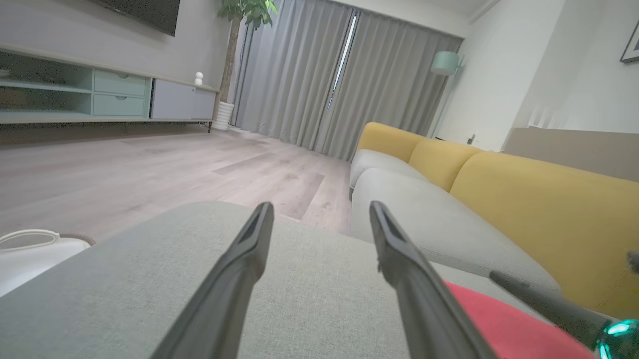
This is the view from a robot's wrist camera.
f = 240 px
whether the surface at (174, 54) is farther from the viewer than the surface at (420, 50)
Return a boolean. false
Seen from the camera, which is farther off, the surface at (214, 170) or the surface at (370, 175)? the surface at (214, 170)
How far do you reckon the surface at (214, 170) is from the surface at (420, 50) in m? 3.19 m
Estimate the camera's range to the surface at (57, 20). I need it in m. 1.38 m
